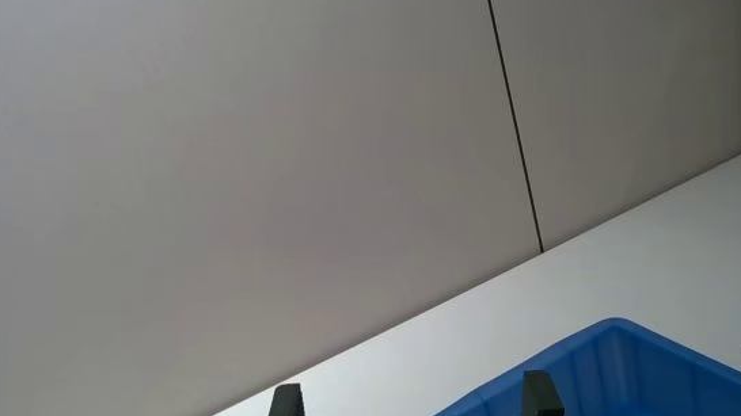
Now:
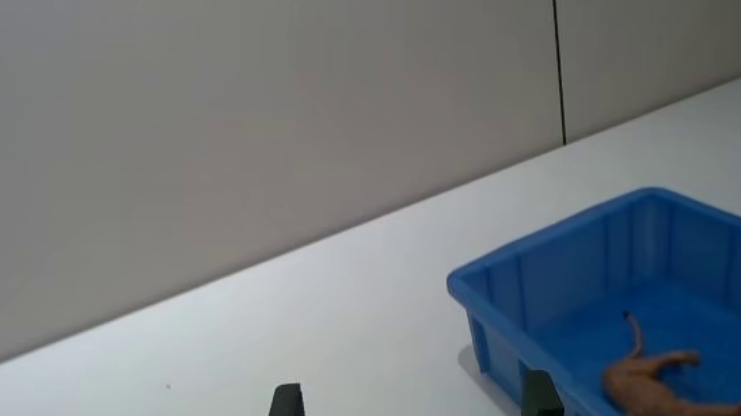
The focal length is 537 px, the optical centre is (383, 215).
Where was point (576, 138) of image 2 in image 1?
[551, 245]
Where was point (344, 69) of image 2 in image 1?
[317, 206]
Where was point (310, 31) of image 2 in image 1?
[282, 175]
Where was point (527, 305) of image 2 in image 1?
out of view
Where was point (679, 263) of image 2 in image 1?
[650, 393]
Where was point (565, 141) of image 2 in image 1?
[542, 248]
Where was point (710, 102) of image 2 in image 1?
[677, 200]
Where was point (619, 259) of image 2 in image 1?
[591, 391]
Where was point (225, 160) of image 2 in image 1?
[206, 303]
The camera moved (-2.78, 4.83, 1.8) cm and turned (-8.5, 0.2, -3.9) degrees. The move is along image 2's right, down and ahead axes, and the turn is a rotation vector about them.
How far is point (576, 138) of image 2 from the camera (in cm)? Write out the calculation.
Same point in image 1: (551, 245)
Lens distortion: small
Without the rotation = (551, 245) rotated by (8.5, -0.2, 3.9) degrees = (549, 177)
Disparity in y = 177 − 138 = 39 px
Pixels from centre = 177 − 215 = -38 px
Depth = (focal length × move down − pixels from centre × move ahead) ÷ disparity = (537 × 4.83 − (-38) × 1.8) ÷ 39 = (2593.71 − (-68.4)) ÷ 39 = 2662.11 ÷ 39 = 68.3 cm
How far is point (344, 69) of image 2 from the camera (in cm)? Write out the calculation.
Same point in image 1: (317, 206)
Lens distortion: small
Without the rotation = (317, 206) rotated by (8.5, -0.2, 3.9) degrees = (318, 121)
Disparity in y = 121 − 69 = 52 px
Pixels from centre = 121 − 215 = -94 px
Depth = (focal length × move down − pixels from centre × move ahead) ÷ disparity = (537 × 4.83 − (-94) × 1.8) ÷ 52 = (2593.71 − (-169.2)) ÷ 52 = 2762.91 ÷ 52 = 53.1 cm
